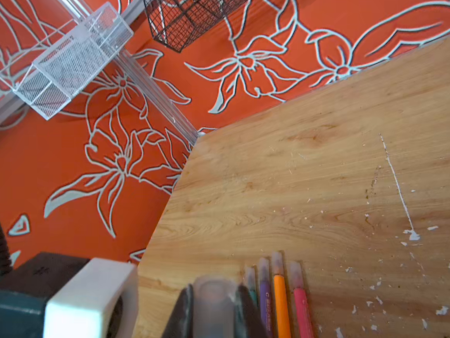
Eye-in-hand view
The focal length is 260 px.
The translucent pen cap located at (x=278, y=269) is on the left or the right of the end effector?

Right

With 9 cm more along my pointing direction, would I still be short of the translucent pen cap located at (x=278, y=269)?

Yes

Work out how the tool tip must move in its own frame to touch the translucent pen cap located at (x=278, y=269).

9.8 cm right, 23.0 cm down and 20.6 cm forward

